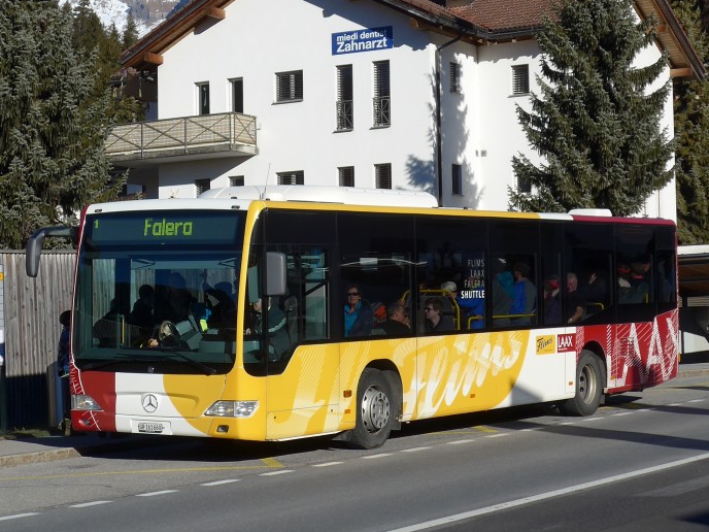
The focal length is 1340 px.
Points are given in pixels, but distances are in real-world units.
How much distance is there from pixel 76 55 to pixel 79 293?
13.9m

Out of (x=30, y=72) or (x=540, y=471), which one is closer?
(x=540, y=471)

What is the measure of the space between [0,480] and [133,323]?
83.4 inches

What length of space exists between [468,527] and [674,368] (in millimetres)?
12931

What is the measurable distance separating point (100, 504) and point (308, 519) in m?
2.24

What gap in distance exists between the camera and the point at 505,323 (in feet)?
58.6

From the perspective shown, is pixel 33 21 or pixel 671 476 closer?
pixel 671 476

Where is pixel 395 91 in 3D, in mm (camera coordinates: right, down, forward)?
(1306, -5607, 42790)

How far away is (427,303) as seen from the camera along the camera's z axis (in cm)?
1636

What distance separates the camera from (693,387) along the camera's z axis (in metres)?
25.8

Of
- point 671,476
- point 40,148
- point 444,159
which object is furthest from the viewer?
point 444,159

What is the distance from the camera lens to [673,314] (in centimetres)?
2214

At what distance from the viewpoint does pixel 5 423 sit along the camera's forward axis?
17176 millimetres

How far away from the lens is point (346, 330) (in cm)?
1504

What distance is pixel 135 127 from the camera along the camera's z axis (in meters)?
45.3

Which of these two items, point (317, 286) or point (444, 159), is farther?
point (444, 159)

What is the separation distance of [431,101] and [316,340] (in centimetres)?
2860

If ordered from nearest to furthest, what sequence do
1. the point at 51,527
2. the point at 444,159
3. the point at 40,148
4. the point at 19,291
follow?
1. the point at 51,527
2. the point at 19,291
3. the point at 40,148
4. the point at 444,159

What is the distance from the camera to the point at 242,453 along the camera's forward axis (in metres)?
15.9

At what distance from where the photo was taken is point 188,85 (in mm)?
46306

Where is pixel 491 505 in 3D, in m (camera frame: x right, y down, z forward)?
(1.14, 2.00, 11.21)

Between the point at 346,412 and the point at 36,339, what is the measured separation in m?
5.63

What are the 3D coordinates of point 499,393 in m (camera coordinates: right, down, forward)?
(1.91, 1.68, 17.70)
